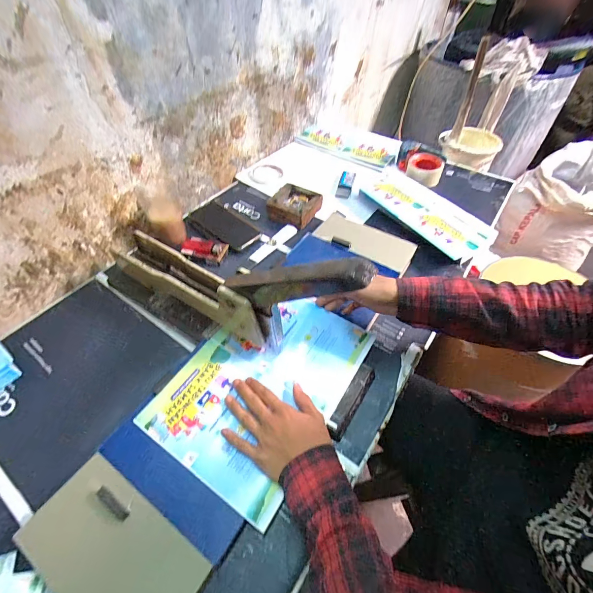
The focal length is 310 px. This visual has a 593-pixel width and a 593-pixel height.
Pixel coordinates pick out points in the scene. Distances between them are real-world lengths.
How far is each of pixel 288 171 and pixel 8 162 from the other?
23.38 inches

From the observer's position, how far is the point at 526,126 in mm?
1315

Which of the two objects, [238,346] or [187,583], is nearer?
[187,583]

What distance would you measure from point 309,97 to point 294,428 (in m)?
0.952

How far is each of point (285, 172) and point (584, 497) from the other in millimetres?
842

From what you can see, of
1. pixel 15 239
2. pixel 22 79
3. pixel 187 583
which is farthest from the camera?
pixel 15 239

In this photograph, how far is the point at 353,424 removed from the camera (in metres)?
0.456

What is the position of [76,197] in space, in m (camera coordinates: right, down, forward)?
(-0.391, -0.176, 0.558)

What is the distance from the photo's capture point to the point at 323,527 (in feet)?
0.999

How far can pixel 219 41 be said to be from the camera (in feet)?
2.071

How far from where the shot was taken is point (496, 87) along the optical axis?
1214 mm

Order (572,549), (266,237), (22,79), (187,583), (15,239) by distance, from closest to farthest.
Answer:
(572,549) → (187,583) → (22,79) → (15,239) → (266,237)

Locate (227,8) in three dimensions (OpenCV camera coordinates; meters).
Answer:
(-0.135, -0.563, 0.613)

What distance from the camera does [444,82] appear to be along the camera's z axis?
1.289m

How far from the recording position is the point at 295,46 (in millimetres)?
800

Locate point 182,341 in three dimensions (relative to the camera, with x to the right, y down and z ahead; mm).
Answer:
(-195, 76, 538)

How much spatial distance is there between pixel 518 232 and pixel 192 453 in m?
1.578

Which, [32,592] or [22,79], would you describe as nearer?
[32,592]

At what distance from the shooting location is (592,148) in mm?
1464

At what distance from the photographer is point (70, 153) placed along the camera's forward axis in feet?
1.703

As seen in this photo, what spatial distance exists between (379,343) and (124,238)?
562 mm

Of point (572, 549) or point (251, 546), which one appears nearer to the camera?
point (572, 549)

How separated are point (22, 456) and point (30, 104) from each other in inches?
19.60
